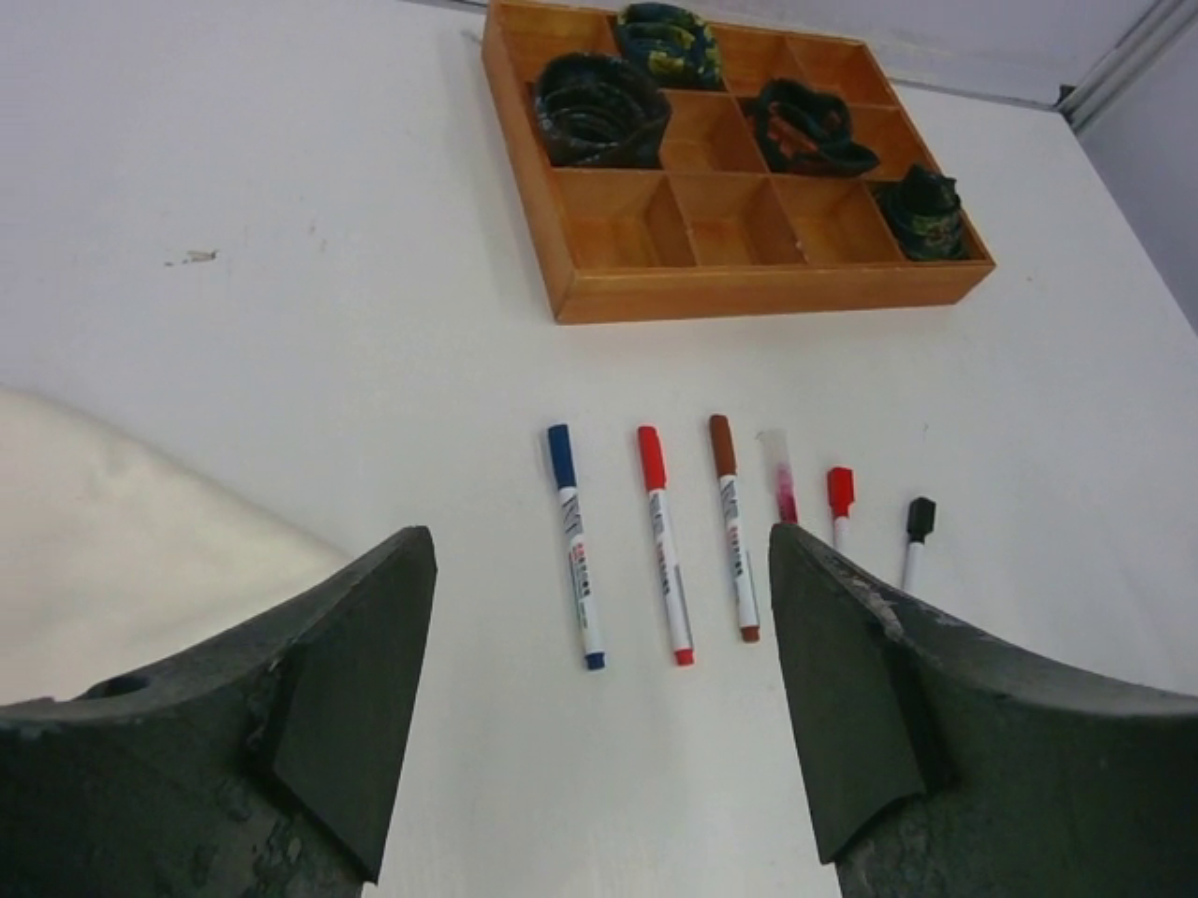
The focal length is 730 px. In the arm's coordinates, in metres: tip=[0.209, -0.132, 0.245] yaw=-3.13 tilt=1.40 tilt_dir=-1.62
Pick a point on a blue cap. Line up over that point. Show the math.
Blue cap: pixel (558, 434)
Going straight down, the gripper lands at: (455, 722)
Error right in the image ~ 0.042 m
Error up in the image ~ 0.156 m
Image right, in the arm's axes = (cos(yaw), sin(yaw)) = (cos(-3.13), sin(-3.13)) = (-1.000, -0.012)
Image up, in the arm's axes = (-sin(yaw), cos(yaw)) = (0.012, -1.000)
Move = error right * image right + error up * image up = 0.042 * (-1.000, -0.012) + 0.156 * (0.012, -1.000) = (-0.040, -0.157) m
Goal = tip + move = (0.209, -0.132) + (-0.040, -0.157) = (0.169, -0.289) m
Distance to move = sqrt((-0.040)**2 + (-0.157)**2) = 0.162 m
Lined up already (within 0.02 m)? 0.162 >= 0.02, so no
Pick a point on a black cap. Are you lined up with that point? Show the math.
Black cap: pixel (921, 515)
Going straight down, the gripper lands at: (455, 722)
Error right in the image ~ 0.283 m
Error up in the image ~ 0.134 m
Image right, in the arm's axes = (cos(yaw), sin(yaw)) = (cos(-3.13), sin(-3.13)) = (-1.000, -0.012)
Image up, in the arm's axes = (-sin(yaw), cos(yaw)) = (0.012, -1.000)
Move = error right * image right + error up * image up = 0.283 * (-1.000, -0.012) + 0.134 * (0.012, -1.000) = (-0.281, -0.137) m
Goal = tip + move = (0.209, -0.132) + (-0.281, -0.137) = (-0.072, -0.269) m
Distance to move = sqrt((-0.281)**2 + (-0.137)**2) = 0.313 m
Lined up (within 0.02 m)? 0.313 >= 0.02, so no
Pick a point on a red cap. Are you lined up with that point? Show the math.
Red cap: pixel (646, 434)
Going straight down, the gripper lands at: (455, 722)
Error right in the image ~ 0.096 m
Error up in the image ~ 0.164 m
Image right, in the arm's axes = (cos(yaw), sin(yaw)) = (cos(-3.13), sin(-3.13)) = (-1.000, -0.012)
Image up, in the arm's axes = (-sin(yaw), cos(yaw)) = (0.012, -1.000)
Move = error right * image right + error up * image up = 0.096 * (-1.000, -0.012) + 0.164 * (0.012, -1.000) = (-0.094, -0.165) m
Goal = tip + move = (0.209, -0.132) + (-0.094, -0.165) = (0.115, -0.297) m
Distance to move = sqrt((-0.094)**2 + (-0.165)**2) = 0.190 m
Lined up (within 0.02 m)? 0.190 >= 0.02, so no
